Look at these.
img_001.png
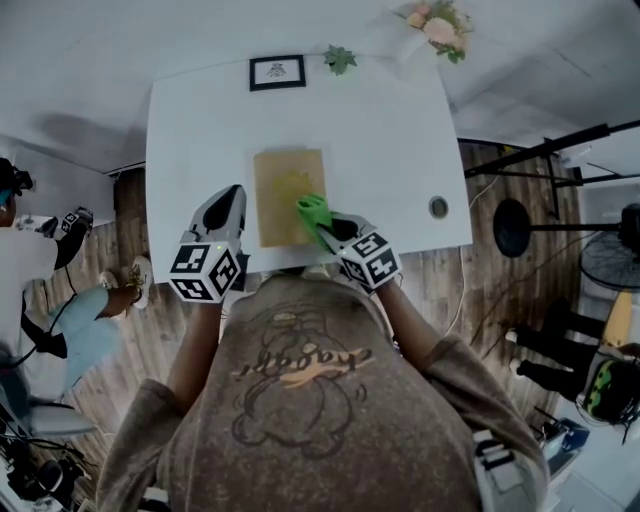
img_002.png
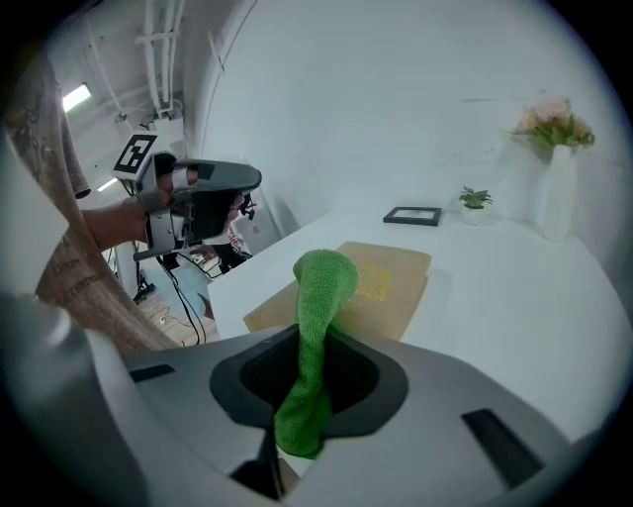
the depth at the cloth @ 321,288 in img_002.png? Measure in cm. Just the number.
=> 9.7
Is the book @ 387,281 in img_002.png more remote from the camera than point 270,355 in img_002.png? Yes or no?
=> yes
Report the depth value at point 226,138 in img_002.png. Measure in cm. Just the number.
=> 115.3
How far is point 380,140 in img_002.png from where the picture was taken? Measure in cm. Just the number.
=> 39.8
